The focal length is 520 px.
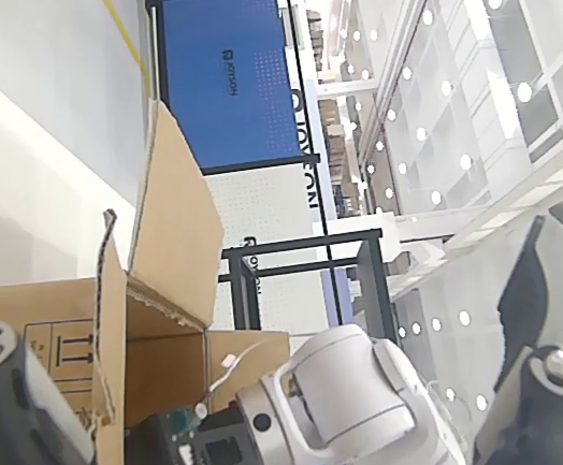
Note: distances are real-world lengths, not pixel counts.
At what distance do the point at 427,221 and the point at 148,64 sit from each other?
143.93 inches

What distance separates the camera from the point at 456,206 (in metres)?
6.088

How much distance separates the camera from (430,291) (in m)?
6.575

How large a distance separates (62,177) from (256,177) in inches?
115.96

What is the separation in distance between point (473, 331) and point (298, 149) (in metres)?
3.767

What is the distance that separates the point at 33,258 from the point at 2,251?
6.0cm

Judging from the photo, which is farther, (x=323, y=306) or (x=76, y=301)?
(x=323, y=306)

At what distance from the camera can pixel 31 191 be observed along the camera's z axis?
20.44 inches

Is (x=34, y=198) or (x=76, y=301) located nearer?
(x=76, y=301)

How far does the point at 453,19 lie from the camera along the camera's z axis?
545.2 cm

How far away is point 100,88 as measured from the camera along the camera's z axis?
2672 mm

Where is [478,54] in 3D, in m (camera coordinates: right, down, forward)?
(2.092, -1.887, 5.322)

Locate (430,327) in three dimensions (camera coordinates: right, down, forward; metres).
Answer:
(1.873, 1.187, 6.558)

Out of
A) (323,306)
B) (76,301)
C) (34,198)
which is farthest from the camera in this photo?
(323,306)

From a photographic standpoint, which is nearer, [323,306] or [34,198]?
[34,198]

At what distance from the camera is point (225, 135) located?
11.779 ft

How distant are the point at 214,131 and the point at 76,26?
132.4 centimetres

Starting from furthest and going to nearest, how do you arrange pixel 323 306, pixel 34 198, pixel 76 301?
pixel 323 306
pixel 34 198
pixel 76 301

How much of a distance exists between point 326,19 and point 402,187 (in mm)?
2138

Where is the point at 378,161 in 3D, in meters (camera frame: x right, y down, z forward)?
(1.153, -0.841, 6.088)

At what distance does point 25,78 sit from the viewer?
1.861 m

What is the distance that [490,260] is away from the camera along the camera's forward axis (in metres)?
6.041

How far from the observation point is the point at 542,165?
4.965 m
